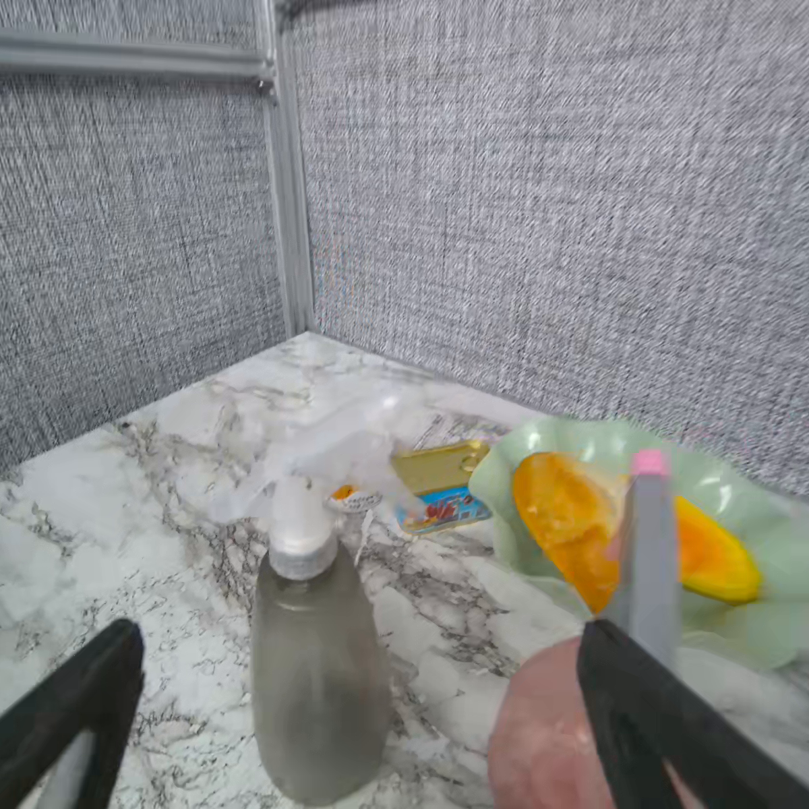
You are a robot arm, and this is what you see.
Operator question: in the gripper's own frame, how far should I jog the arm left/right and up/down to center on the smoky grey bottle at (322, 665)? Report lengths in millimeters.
The gripper should go 21 millimeters left and 112 millimeters down.
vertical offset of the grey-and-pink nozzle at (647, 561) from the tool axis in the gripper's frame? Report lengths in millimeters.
Move the gripper 38 millimeters down.
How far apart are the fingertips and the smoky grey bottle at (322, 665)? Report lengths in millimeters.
135 millimeters in a straight line.
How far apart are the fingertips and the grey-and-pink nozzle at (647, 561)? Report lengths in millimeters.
126 millimeters in a straight line.
